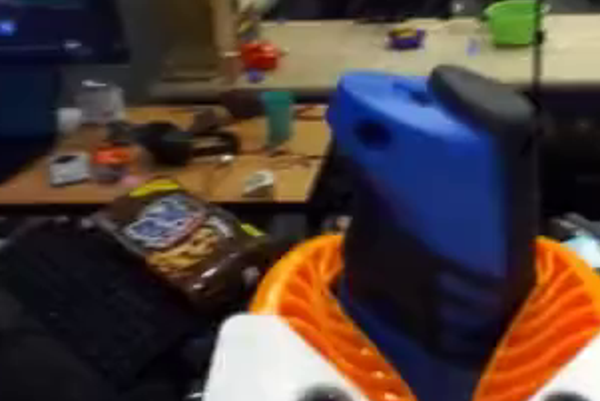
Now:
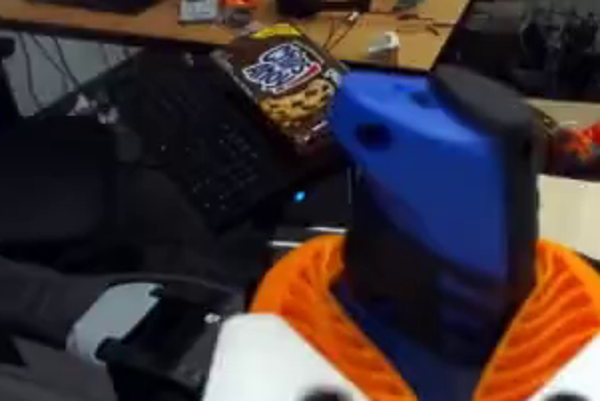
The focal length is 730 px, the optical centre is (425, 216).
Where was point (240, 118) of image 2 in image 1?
[127, 276]
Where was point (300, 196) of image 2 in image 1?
[195, 341]
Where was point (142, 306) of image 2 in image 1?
out of view
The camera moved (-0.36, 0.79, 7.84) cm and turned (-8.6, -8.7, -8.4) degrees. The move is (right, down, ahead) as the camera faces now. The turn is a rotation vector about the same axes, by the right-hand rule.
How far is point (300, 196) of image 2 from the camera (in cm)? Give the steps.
Same point in image 1: (195, 341)
Lens distortion: small
With the camera's turn undone = (195, 341) rotated by (8.6, 8.7, 8.4) degrees = (307, 203)
Disparity in x = 307 - 300 = 7 px, too small to triangulate
Estimated depth: about 87.7 cm
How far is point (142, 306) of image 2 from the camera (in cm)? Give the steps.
Same point in image 1: out of view, so can't triangulate
Estimated depth: about 39.5 cm
